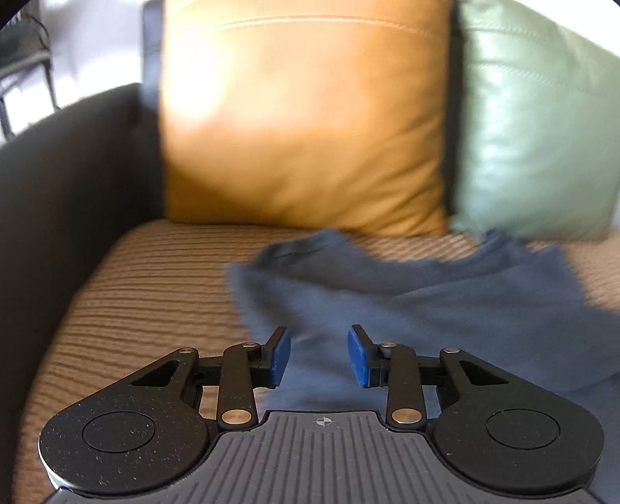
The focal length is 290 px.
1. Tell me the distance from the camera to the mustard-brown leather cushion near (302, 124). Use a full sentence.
In this image, the depth of the mustard-brown leather cushion near (302, 124) is roughly 271mm.
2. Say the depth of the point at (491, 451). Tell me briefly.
Measured from the camera, the point at (491, 451) is 43mm away.
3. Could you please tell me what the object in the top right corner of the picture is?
A pale green cushion.
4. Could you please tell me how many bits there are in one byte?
Eight bits.
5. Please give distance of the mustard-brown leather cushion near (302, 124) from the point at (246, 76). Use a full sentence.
The point at (246, 76) lies at a distance from the mustard-brown leather cushion near (302, 124) of about 80mm.
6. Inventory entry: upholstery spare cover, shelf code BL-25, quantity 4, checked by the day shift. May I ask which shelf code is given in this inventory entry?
BL-25
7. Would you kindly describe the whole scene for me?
A robot gripper with blue-tipped fingers reaches in from the bottom of the photo toward a piece of blue-grey fabric lying on a ribbed brown seat. Behind the fabric, two cushions, one mustard-brown and one pale green, lean upright, and a dark armrest is on the left.
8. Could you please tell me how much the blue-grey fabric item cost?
I'm sorry, but the photo can't tell me its price.
